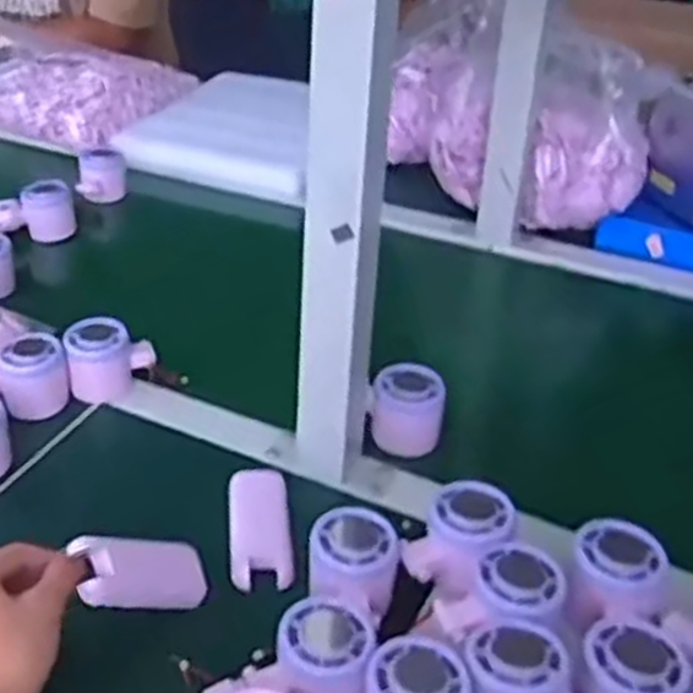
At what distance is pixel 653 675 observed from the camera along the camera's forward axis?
0.543 meters

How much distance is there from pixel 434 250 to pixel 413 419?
1.397 ft

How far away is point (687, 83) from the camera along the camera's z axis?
1147 mm

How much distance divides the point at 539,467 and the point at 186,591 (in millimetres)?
668

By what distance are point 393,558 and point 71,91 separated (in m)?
0.924

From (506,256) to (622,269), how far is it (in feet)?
0.413

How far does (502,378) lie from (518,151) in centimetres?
28.9

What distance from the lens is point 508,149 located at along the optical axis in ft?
3.383

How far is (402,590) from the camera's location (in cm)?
62.9

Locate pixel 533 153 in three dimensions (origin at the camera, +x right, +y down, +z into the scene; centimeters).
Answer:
(20.0, -21.0, 103.5)

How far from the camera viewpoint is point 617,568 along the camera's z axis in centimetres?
60.1

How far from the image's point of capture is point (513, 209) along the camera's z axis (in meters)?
1.072

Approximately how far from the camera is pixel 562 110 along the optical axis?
102.3cm

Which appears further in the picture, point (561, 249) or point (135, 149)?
point (135, 149)

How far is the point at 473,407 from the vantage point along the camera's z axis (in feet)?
3.921

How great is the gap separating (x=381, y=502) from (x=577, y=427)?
1.625 ft

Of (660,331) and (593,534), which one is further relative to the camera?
(660,331)

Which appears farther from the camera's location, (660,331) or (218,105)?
(218,105)

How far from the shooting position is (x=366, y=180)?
59.5cm

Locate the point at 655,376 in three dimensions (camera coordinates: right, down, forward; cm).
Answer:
(34.1, 3.1, 110.0)

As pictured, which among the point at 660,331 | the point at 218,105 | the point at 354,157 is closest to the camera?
the point at 354,157

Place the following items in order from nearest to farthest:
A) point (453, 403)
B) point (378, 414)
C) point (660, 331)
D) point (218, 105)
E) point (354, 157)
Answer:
point (354, 157), point (378, 414), point (660, 331), point (453, 403), point (218, 105)

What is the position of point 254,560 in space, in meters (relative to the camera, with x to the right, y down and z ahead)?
(-0.064, 0.147, 0.654)
